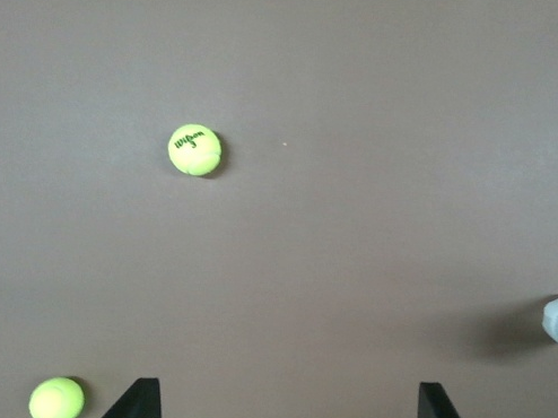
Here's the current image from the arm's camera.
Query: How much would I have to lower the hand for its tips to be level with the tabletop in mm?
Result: 482
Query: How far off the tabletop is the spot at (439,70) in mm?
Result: 0
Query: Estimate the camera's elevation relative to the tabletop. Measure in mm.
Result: 639
